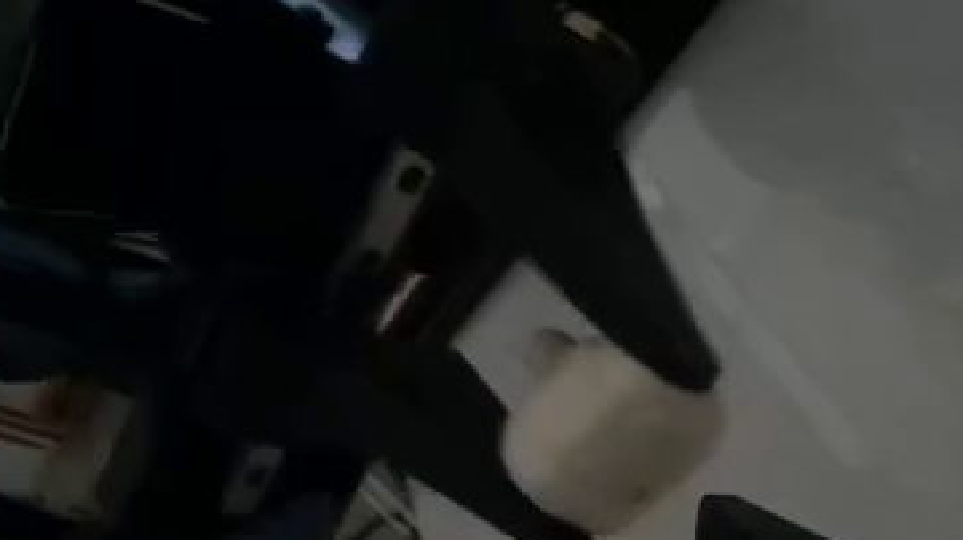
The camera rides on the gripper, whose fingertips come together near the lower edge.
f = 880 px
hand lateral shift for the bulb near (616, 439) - Right: 1.4 cm.
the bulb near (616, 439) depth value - 12.3 cm.
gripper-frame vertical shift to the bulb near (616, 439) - Up: 0.5 cm.
